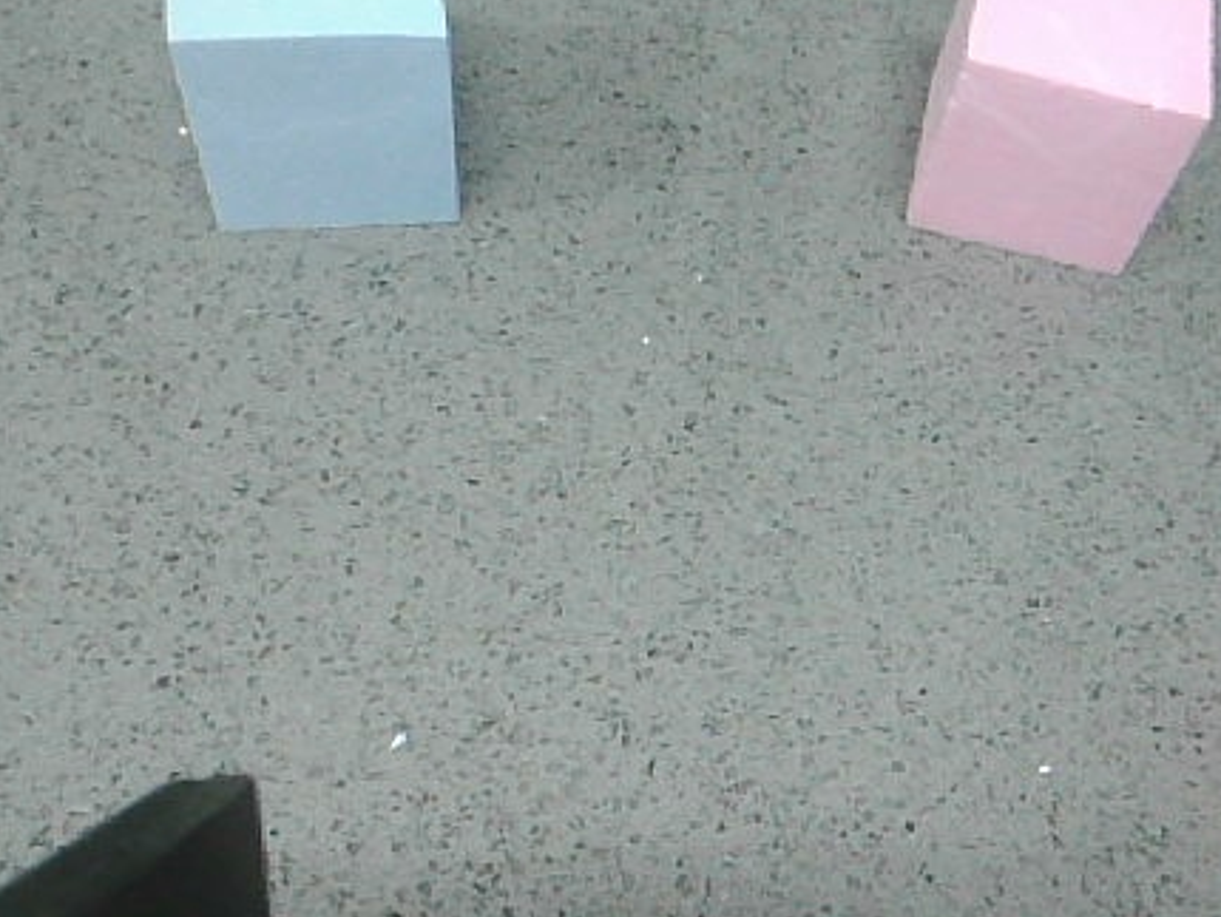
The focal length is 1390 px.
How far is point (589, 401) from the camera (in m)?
0.34
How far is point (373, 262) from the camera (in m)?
0.36
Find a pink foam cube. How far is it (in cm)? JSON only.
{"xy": [1071, 89], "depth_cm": 34.2}
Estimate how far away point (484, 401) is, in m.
0.34
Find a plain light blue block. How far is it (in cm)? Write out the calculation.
Position in the image: (308, 26)
Opposite edges: (178, 77), (451, 66)
Size in the image = √((451 - 178)² + (77 - 66)²) = 273 px
Actual size ≈ 5.9 cm
Distance = focal length × actual size / size in the image = 1390 × 5.9 / 273 = 30.0 cm
